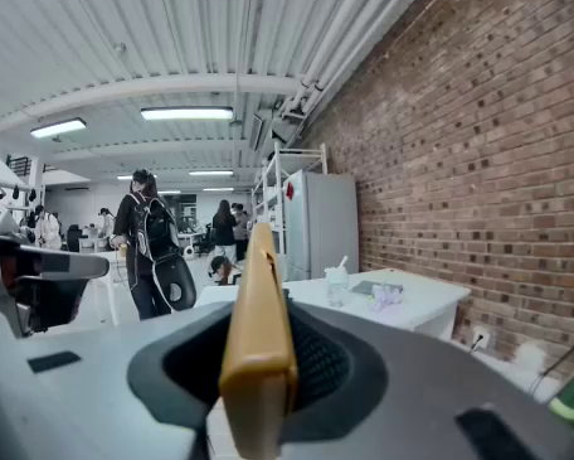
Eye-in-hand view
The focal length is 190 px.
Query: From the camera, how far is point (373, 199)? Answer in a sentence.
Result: Relative to the camera, point (373, 199) sits at a depth of 62.6 in.
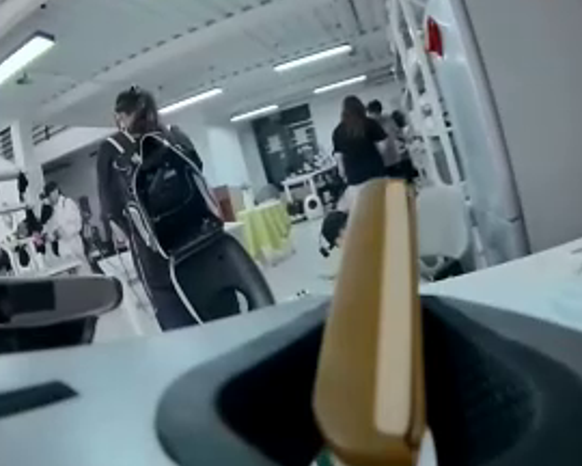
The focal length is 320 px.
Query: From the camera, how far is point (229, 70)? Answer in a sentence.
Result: Relative to the camera, point (229, 70) sits at a depth of 155.1 in.
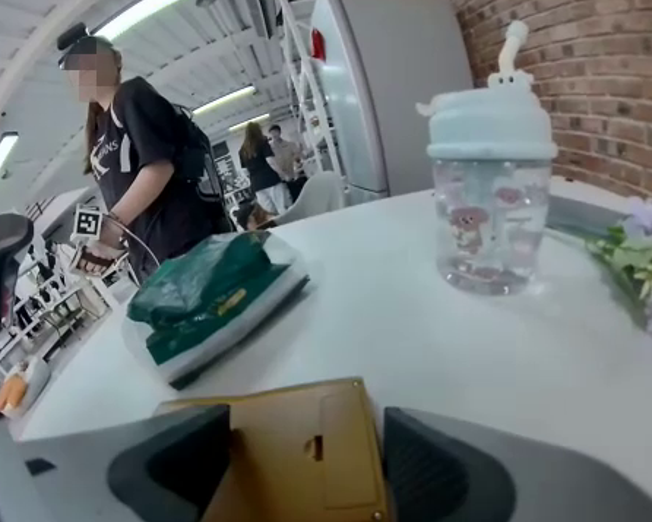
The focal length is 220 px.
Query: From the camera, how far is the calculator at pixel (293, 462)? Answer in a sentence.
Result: Relative to the camera, the calculator at pixel (293, 462) sits at a depth of 2.6 in.
